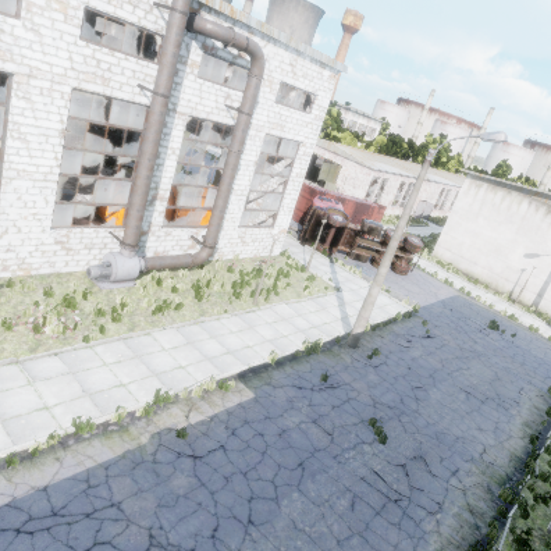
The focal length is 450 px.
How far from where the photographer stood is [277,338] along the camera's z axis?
60.3ft

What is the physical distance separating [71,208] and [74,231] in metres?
3.61

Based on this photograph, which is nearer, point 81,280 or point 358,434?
point 358,434

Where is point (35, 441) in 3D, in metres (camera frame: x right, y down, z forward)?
(-5.28, 3.70, 10.94)

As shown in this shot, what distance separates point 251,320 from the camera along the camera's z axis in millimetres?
19116

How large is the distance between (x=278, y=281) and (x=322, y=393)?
7628 millimetres

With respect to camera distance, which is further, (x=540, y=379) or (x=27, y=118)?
(x=540, y=379)

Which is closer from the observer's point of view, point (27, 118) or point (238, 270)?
point (27, 118)

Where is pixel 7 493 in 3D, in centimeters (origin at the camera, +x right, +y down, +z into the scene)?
(-533, 438, 998)

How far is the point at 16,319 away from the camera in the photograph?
49.5 feet

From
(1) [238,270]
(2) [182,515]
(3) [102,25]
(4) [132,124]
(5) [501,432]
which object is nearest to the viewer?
(2) [182,515]

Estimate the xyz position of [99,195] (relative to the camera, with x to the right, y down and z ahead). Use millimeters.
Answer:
(-8480, -4000, 23075)

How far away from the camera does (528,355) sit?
80.2 feet

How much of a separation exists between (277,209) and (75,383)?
49.7 feet

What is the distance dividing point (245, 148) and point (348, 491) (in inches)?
612

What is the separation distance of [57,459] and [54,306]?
5.99m

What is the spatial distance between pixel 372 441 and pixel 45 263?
529 inches

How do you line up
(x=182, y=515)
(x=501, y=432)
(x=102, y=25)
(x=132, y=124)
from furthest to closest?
(x=102, y=25) > (x=132, y=124) > (x=501, y=432) > (x=182, y=515)

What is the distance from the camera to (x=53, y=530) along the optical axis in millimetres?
9508

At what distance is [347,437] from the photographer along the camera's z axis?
1410 centimetres

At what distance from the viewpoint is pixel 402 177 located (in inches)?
1897

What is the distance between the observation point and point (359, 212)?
34.9 meters

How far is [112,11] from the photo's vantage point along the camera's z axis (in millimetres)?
14936
